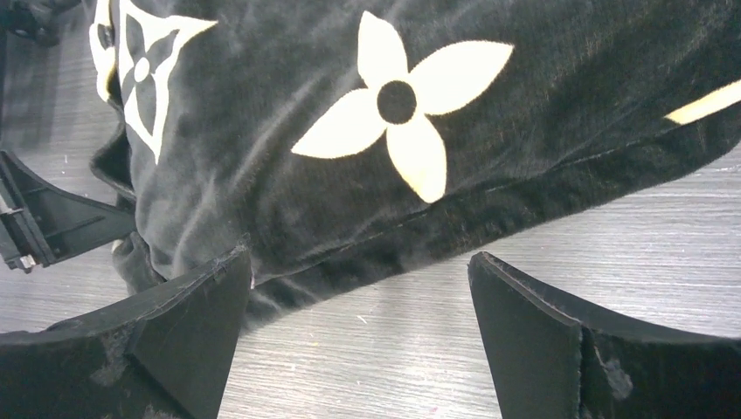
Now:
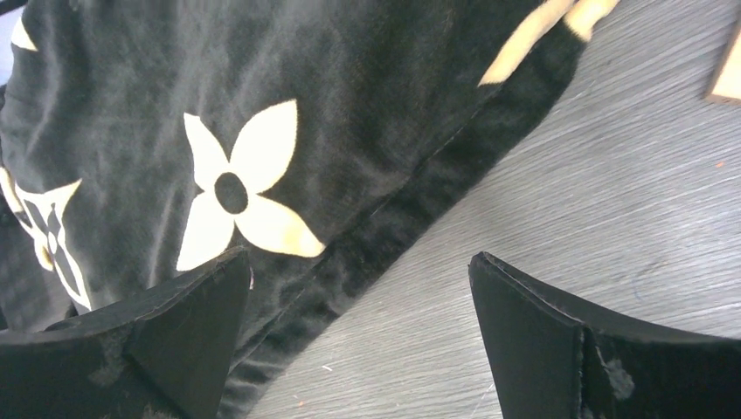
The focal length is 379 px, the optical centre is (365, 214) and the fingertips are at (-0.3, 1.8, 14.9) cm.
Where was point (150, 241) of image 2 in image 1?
[267, 113]
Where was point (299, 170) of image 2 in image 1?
[476, 112]
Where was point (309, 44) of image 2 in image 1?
[555, 4]
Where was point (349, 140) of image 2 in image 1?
[543, 106]
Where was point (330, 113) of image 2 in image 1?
[542, 73]
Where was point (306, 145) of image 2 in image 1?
[498, 92]
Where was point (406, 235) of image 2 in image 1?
[513, 223]
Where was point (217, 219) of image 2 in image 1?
[366, 119]
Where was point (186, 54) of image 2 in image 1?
out of view
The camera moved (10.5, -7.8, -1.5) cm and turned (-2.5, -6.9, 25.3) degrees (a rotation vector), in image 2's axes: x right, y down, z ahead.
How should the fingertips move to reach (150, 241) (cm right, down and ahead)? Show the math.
Same point in image 1: (267, 113)
Lens distortion: small
Corrected for the turn = (267, 113) rotated by (2.5, 6.9, -25.3) degrees = (276, 140)
Shift in x = 276 - 150 = 126 px
Pixels from centre = 276 - 365 = -89 px
Depth = (focal length * move right - pixels from centre * move ahead) / shift = (379 * 10.5 - (-89) * (-1.5)) / 126 = (3979.5 - 133.5) / 126 = 3846 / 126 = 30.5 cm
Right of the camera = (x - centre x) * depth / focal length = (150 - 365) * 30.5 / 379 = -17.3 cm
Down from the camera = (y - centre y) * depth / focal length = (241 - 214) * 30.5 / 379 = 2.2 cm
Offset = (right, down, depth) - fingertips = (-17.3, 2.2, 30.5) - (-0.3, 1.8, 14.9) = (-17.0, 0.4, 15.6) cm
Between the fingers? no
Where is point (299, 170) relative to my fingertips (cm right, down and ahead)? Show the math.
Same point in image 1: (476, 112)
Lens distortion: small
Corrected for the turn = (476, 112) rotated by (2.5, 6.9, -25.3) degrees = (466, 40)
Shift in x = 466 - 299 = 167 px
Pixels from centre = 466 - 365 = 101 px
Depth = (focal length * move right - pixels from centre * move ahead) / shift = (379 * 10.5 - 101 * (-1.5)) / 167 = (3979.5 - (-151.5)) / 167 = 4131 / 167 = 24.7 cm
Right of the camera = (x - centre x) * depth / focal length = (299 - 365) * 24.7 / 379 = -4.3 cm
Down from the camera = (y - centre y) * depth / focal length = (170 - 214) * 24.7 / 379 = -2.9 cm
Offset = (right, down, depth) - fingertips = (-4.3, -2.9, 24.7) - (-0.3, 1.8, 14.9) = (-4.0, -4.7, 9.8) cm
Between the fingers? no
